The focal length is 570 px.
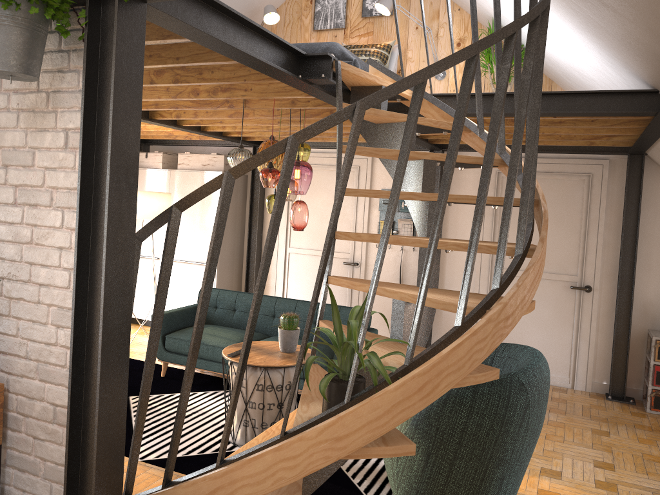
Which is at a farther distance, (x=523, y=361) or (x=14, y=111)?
(x=523, y=361)

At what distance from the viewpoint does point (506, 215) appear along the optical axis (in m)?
2.30

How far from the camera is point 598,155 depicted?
5638mm

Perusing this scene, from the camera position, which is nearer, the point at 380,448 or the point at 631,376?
the point at 380,448

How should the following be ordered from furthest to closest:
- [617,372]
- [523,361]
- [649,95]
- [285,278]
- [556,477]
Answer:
[285,278] > [617,372] > [556,477] > [649,95] > [523,361]

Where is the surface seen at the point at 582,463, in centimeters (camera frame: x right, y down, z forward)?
(177, 168, 401)

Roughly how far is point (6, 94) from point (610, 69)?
138 inches

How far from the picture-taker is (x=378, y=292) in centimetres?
266

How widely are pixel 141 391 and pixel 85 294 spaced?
46 centimetres

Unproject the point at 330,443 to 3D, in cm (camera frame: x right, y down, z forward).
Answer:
(0, 74, 191)

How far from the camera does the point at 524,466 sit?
2.98 metres

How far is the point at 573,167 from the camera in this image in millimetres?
5703

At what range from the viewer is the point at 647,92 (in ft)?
11.2

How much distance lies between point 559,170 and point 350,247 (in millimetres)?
2401

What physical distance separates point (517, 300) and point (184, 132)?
5.10m

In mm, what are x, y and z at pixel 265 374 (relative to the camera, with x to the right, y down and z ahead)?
(-431, 1004, 3801)

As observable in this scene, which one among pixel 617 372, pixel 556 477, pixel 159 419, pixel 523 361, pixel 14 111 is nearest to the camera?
pixel 14 111

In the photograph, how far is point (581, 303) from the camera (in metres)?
5.68

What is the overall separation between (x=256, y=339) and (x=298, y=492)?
318 centimetres

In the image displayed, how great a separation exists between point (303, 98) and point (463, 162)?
55.2 inches

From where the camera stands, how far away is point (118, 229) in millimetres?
1890

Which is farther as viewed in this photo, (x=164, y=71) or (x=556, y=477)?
(x=556, y=477)

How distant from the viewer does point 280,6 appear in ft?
23.0
